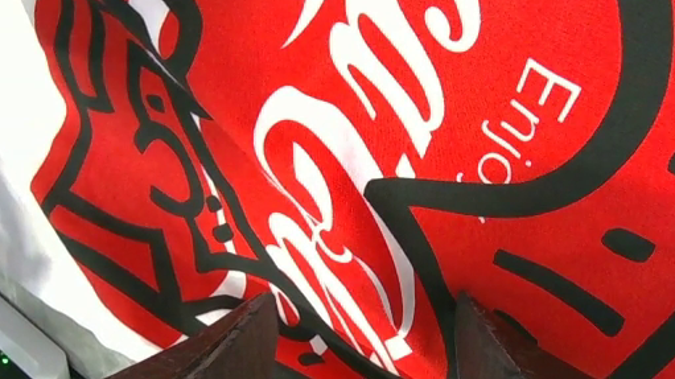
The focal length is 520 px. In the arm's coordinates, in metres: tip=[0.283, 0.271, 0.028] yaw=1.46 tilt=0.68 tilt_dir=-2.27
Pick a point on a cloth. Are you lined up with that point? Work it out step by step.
Cloth: pixel (365, 124)
Spot straight below the gripper: (389, 284)
Error right in the picture ≈ -0.007 m
Error up in the picture ≈ 0.048 m
Picture right, in the arm's axes = (cos(yaw), sin(yaw)) = (cos(1.46), sin(1.46)) = (0.111, 0.994)
Picture up, in the arm's axes = (-sin(yaw), cos(yaw)) = (-0.994, 0.111)
Move = error right × picture right + error up × picture up = -0.007 × (0.111, 0.994) + 0.048 × (-0.994, 0.111) = (-0.048, -0.002) m
Target = tip + move = (0.283, 0.271) + (-0.048, -0.002) = (0.235, 0.269) m
Length of the move = √((-0.048)² + (-0.002)²) = 0.048 m
Lined up (within 0.02 m)? 0.048 ≥ 0.02, so no
